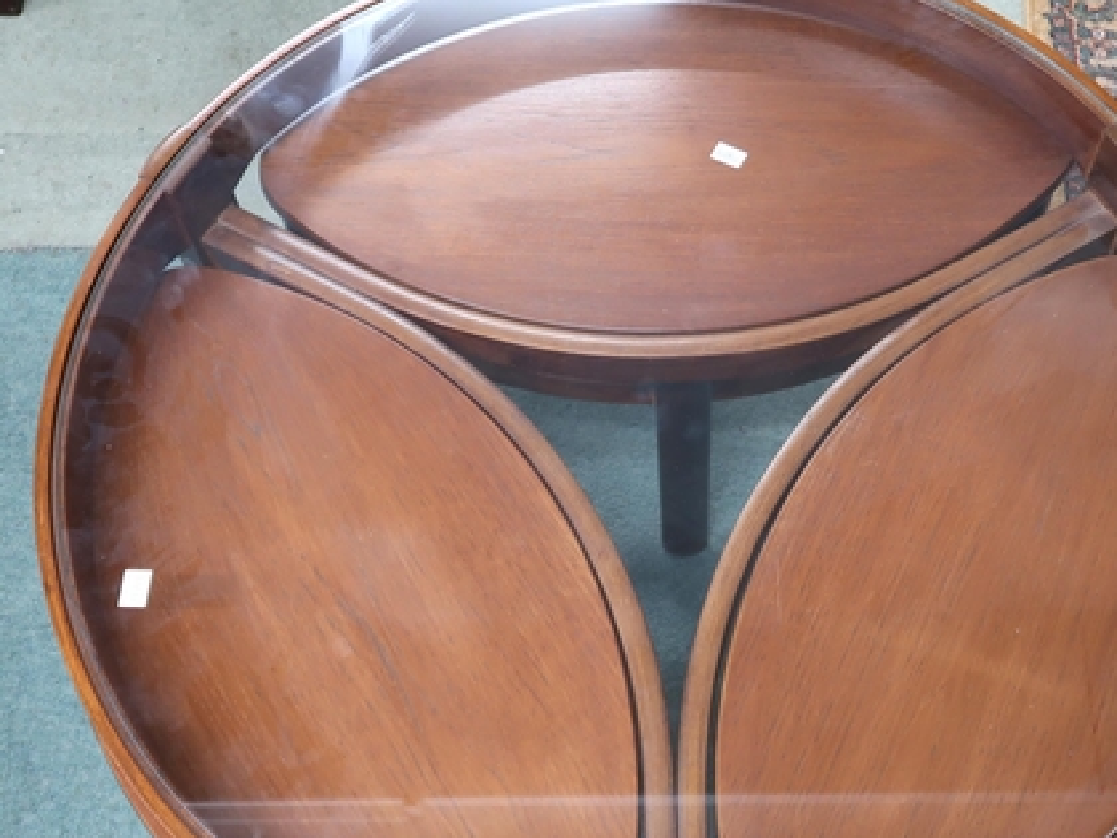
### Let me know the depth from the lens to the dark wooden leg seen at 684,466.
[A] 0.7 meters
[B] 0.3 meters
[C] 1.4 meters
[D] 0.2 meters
C

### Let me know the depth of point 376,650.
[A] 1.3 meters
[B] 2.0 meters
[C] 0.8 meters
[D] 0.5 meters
A

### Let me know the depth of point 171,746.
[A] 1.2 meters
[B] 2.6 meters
A

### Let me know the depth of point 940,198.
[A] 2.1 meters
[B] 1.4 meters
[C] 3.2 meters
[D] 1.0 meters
B

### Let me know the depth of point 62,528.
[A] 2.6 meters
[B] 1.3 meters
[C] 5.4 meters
B

